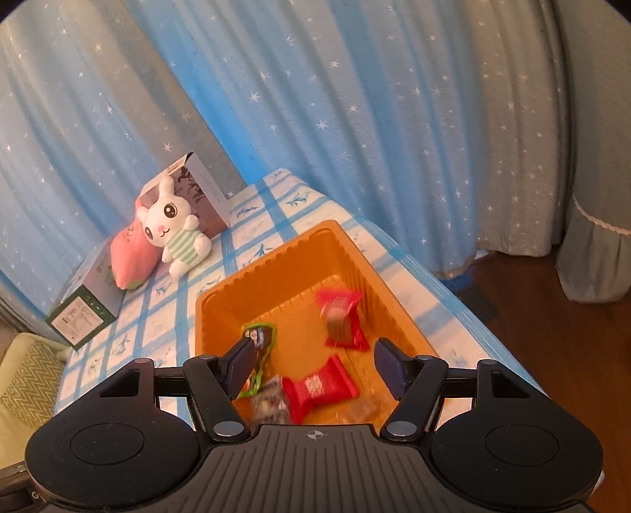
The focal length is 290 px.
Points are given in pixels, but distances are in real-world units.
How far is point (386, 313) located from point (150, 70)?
2.613 feet

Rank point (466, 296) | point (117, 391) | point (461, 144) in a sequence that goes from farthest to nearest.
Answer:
point (466, 296)
point (461, 144)
point (117, 391)

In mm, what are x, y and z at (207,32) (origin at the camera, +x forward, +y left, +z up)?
(539, 279, 625)

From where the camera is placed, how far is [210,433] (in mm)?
55

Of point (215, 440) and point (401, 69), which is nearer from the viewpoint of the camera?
point (215, 440)

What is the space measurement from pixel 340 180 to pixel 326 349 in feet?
2.108

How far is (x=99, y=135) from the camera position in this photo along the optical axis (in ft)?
2.170

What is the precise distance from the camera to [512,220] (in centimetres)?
101.5

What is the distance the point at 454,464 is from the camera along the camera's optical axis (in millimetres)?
44

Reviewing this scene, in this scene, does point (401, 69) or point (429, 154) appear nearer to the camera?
point (401, 69)

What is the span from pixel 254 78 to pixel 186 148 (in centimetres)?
26.0

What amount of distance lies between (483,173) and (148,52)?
1.140 meters

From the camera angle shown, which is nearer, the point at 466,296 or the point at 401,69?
the point at 401,69

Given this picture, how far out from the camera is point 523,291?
39.96 inches

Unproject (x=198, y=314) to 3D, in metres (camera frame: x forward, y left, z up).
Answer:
(0.363, 0.151, -0.054)

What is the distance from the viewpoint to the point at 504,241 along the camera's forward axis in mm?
1107

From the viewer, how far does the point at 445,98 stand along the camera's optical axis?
2.313 ft

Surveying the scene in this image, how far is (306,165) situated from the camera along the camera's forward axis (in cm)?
80.9

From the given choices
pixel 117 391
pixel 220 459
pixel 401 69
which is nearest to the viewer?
pixel 220 459

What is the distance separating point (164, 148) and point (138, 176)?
0.194 metres

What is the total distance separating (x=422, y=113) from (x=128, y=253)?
88.9 centimetres

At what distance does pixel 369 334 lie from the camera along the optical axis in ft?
1.026

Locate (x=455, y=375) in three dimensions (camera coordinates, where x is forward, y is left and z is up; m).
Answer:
(0.084, -0.045, -0.033)
